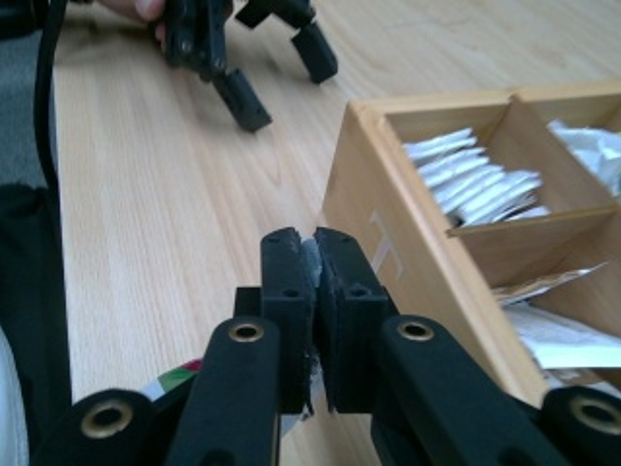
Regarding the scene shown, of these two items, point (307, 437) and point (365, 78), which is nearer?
point (307, 437)

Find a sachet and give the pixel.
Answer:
[307,255]

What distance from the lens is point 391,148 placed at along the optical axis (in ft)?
0.572

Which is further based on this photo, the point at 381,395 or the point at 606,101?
the point at 606,101

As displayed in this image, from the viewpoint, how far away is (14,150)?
41.64 inches

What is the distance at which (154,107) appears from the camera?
286 mm

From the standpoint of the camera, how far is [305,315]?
78mm

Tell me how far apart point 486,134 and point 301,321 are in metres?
0.178

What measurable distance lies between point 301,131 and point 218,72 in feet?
0.226

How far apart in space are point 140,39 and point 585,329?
14.05 inches

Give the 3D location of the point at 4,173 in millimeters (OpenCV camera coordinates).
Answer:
(-783, -152, 1006)

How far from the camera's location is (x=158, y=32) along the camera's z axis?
0.297 metres

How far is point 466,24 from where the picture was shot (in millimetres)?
420

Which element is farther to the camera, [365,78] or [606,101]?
[365,78]

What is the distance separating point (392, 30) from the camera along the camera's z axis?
15.55 inches

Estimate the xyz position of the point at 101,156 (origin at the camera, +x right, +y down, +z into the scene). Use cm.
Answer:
(-13.0, -4.8, 25.1)

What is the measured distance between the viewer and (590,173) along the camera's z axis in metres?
0.177

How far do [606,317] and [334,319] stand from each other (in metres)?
0.149
